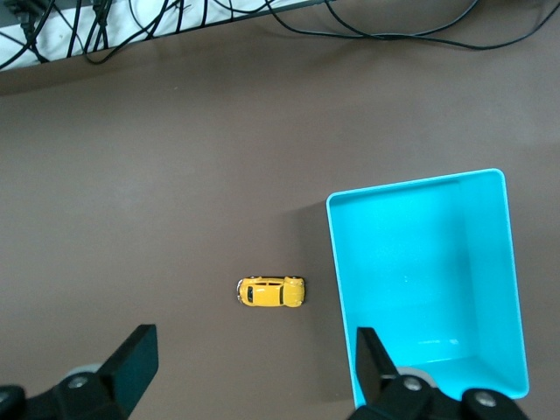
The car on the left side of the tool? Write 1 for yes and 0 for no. 1
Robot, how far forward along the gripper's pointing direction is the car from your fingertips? 0.364 metres
